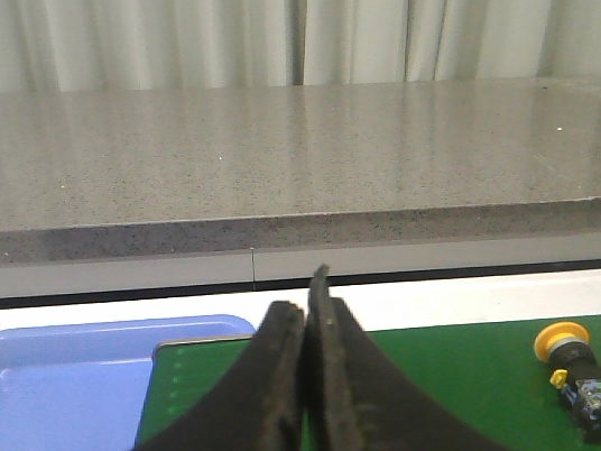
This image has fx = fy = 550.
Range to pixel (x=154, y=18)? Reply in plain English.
In camera coordinates, pixel (x=154, y=18) has a depth of 1033 millimetres.
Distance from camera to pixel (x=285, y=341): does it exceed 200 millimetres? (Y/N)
N
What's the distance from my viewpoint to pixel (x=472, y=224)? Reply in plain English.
From the viewpoint of this photo, pixel (x=472, y=224) is 603 millimetres away.
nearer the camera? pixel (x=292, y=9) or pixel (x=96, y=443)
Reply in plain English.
Between pixel (x=292, y=9) and pixel (x=96, y=443), the one that comes first in depth is pixel (x=96, y=443).
